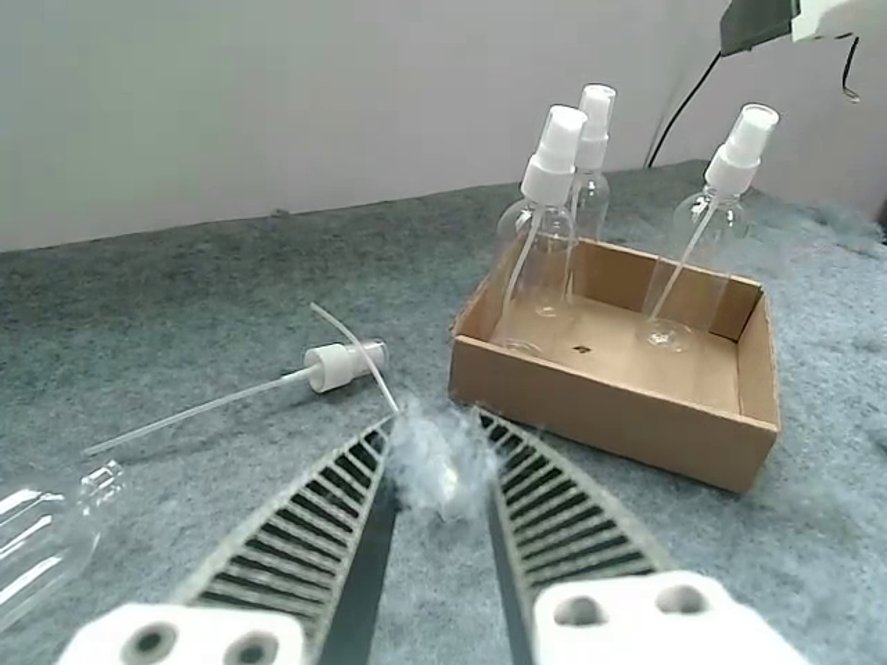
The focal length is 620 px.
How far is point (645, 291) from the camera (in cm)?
41.7
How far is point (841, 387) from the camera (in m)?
0.381
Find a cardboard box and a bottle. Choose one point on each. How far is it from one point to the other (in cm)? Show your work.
Cardboard box: at (695, 412), depth ≈ 28.0 cm
Bottle: at (682, 301), depth ≈ 37.2 cm
Difference in the image plane ≈ 6.2 cm
Depth difference = 37.2 - 28.0 = 9.2 cm
Straight-line distance = √(difference in the image plane² + depth difference²) = √(6.2² + 9.2²) = 11.1 cm
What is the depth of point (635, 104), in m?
0.632
